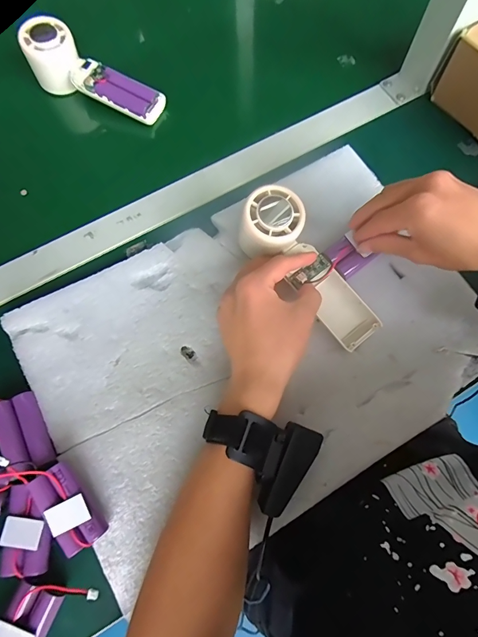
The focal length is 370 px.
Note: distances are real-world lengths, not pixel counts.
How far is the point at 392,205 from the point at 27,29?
0.442 m

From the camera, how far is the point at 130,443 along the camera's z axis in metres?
0.312

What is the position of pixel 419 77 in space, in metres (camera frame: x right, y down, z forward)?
(0.212, -0.282, 0.434)

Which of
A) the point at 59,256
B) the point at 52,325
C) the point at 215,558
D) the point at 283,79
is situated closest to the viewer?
the point at 215,558

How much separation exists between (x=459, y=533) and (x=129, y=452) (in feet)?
0.827

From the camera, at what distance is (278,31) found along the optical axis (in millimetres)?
742

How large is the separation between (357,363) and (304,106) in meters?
0.732

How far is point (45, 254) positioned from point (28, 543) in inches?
10.39

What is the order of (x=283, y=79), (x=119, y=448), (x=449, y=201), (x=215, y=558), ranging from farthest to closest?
(x=283, y=79), (x=119, y=448), (x=449, y=201), (x=215, y=558)

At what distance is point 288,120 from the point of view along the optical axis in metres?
0.872

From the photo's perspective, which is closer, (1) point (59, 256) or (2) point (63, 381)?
(2) point (63, 381)

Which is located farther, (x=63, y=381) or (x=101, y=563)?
(x=63, y=381)

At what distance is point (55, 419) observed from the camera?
32.1 cm

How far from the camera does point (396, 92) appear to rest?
0.444m

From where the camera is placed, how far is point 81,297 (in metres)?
0.353

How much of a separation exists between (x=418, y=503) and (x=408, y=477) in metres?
0.022

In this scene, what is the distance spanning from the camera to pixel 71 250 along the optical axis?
382 mm

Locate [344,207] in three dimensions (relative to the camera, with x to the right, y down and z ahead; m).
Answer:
(0.112, -0.118, 0.392)

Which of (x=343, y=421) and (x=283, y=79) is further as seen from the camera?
(x=283, y=79)

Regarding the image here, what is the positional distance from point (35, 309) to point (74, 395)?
93 millimetres

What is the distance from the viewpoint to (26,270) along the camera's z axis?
37.5cm

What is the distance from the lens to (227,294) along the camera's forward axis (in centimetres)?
30.7

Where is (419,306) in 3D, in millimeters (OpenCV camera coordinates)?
(173, -12, 353)
